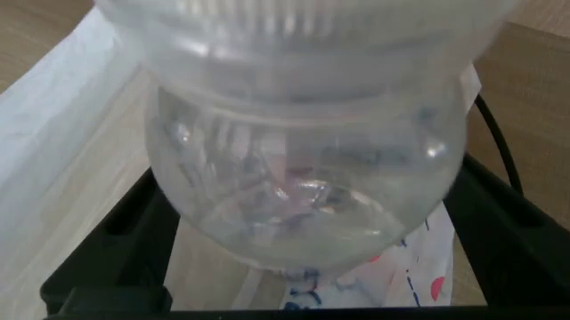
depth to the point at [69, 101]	261 mm
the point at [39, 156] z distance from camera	235 mm
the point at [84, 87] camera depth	268 mm
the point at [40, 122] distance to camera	251 mm
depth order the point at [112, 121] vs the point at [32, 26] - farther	the point at [32, 26]
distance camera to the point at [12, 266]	195 mm
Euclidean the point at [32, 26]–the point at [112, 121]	179 mm
